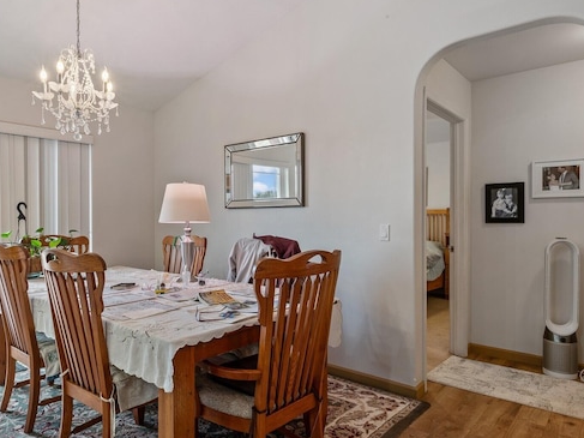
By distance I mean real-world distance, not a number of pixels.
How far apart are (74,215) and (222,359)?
2.59 metres

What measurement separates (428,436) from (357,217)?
1.44 meters

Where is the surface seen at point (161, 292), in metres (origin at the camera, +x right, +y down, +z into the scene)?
(-0.77, 0.43, 2.33)

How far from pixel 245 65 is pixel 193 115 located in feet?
2.61

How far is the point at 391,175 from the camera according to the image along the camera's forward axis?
9.43ft

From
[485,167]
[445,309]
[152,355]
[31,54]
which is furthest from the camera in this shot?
[445,309]

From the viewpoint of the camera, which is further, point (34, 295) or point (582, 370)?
point (582, 370)

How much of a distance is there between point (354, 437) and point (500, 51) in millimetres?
2879

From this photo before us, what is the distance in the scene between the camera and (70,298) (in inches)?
65.9

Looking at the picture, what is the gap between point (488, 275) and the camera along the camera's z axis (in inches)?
150

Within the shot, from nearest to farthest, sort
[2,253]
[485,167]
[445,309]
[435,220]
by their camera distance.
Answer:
[2,253] < [485,167] < [445,309] < [435,220]

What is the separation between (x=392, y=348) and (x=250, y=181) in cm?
181

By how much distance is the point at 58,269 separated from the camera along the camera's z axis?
64.6 inches

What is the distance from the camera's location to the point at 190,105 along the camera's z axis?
13.6ft

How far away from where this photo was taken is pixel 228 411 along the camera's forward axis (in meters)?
1.62

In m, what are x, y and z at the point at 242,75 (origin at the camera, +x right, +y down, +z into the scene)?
(-0.46, -1.32, 3.71)

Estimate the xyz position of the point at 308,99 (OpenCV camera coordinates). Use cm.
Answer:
(13, -96, 329)

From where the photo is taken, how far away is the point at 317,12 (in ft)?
10.6

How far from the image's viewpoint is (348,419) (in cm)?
244

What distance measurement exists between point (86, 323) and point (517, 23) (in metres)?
2.75

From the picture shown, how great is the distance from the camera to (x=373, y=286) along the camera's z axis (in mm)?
2986

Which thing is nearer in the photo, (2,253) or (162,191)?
(2,253)

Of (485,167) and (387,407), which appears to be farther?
(485,167)
